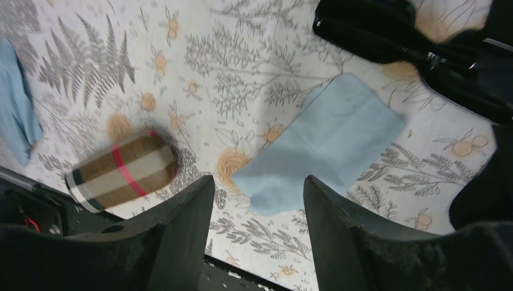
Figure out whether the light-blue cloth located at <344, 128> lies left or right of the hand.
=> right
What is the depth value of the plaid case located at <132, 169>?
=> 0.248 metres
How far ahead, along the approach direction, is the light-blue cloth located at <344, 128> from the gripper fingers?
=> 0.061 metres
